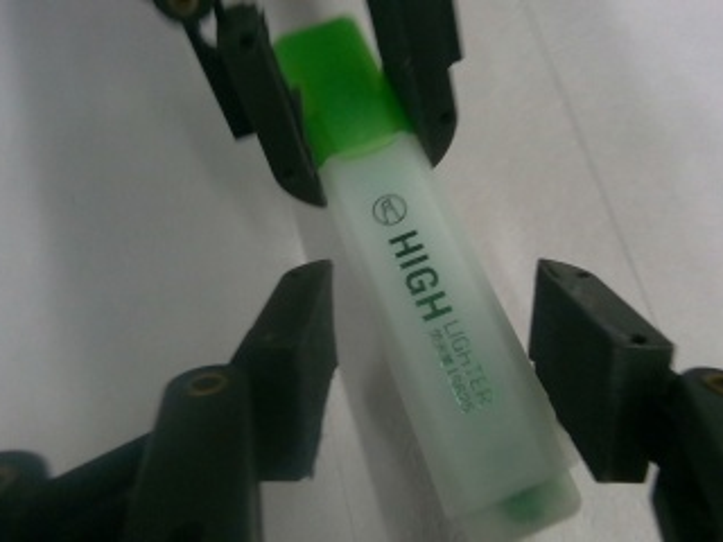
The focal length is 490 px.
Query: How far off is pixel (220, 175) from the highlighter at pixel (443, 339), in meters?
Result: 0.084m.
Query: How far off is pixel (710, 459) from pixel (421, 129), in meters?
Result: 0.083m.
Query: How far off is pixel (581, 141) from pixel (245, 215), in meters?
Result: 0.104m.
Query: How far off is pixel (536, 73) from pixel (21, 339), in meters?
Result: 0.166m.
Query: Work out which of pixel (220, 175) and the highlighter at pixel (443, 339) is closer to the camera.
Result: The highlighter at pixel (443, 339).
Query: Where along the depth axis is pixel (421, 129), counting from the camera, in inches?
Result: 4.4in.
